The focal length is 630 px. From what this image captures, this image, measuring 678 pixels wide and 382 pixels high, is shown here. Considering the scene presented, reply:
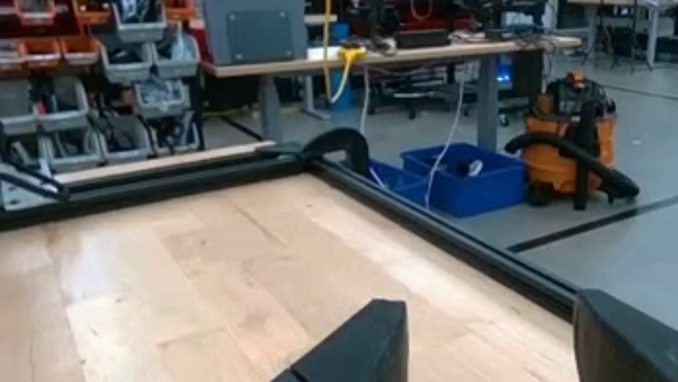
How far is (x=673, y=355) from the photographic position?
73mm

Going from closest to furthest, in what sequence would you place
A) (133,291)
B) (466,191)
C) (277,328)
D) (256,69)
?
(277,328) < (133,291) < (256,69) < (466,191)

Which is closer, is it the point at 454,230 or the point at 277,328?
the point at 277,328

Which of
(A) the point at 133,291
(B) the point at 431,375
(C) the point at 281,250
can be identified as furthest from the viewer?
(C) the point at 281,250

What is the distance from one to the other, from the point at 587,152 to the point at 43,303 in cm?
260.6

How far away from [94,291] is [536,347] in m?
0.357

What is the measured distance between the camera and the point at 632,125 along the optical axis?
385.6cm

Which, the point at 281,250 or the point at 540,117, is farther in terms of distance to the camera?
the point at 540,117

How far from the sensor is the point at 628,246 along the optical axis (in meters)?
2.337

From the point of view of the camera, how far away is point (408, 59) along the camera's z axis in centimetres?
258.3

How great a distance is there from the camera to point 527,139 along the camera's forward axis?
2.902 metres

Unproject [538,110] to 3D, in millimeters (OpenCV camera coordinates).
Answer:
(955, -387, 2917)

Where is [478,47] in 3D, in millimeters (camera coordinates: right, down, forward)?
(644, -657, 2848)

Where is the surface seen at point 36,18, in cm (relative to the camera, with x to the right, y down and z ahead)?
(-91.4, -52.7, 208.7)

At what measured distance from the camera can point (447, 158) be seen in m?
2.974

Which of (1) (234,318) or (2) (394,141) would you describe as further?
(2) (394,141)

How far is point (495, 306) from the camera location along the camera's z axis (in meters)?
0.460

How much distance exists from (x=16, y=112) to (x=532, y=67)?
238.8 cm

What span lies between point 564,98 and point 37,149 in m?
2.153

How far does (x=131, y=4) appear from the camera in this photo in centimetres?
214.2

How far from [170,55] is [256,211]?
1707 millimetres

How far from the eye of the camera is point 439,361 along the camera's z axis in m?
0.399

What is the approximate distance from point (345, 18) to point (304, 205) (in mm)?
2409
